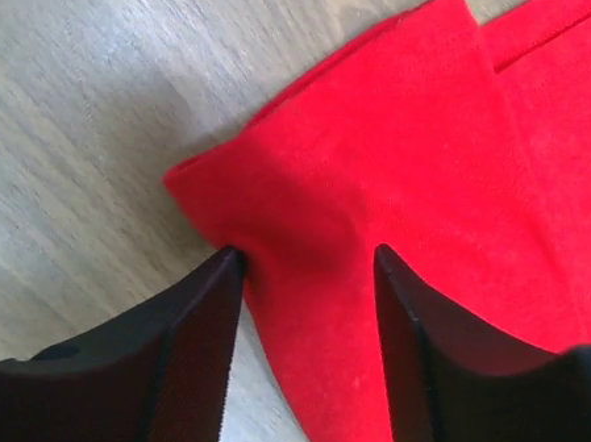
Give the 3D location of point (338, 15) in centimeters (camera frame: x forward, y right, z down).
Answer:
(15.7, 1.4, -6.4)

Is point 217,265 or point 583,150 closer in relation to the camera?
point 217,265

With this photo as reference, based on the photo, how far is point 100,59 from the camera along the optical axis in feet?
0.464

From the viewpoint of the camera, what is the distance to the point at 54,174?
0.144 m

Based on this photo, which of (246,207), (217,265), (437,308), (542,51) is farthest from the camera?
(542,51)

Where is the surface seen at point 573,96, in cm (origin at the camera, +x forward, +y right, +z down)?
(18.6, 10.5, -4.7)

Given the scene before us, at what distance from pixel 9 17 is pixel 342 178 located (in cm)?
10.1

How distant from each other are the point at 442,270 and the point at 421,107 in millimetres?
58

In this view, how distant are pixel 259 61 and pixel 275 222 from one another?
49 millimetres

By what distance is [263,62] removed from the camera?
154 mm

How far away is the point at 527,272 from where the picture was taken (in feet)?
0.629

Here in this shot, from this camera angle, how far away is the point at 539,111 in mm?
183

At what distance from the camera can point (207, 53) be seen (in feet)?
0.487

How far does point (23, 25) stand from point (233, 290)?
88mm

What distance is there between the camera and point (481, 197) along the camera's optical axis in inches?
7.09

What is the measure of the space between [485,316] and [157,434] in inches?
5.61

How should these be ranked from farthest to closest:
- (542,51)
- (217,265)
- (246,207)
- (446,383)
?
(542,51)
(246,207)
(217,265)
(446,383)

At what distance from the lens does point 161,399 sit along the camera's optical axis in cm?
8.3

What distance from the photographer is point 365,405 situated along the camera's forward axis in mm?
181

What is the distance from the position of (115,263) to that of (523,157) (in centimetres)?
14.3

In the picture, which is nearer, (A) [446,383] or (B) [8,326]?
(A) [446,383]

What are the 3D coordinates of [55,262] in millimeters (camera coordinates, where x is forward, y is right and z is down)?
(148, -67, 11)

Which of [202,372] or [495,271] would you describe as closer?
[202,372]
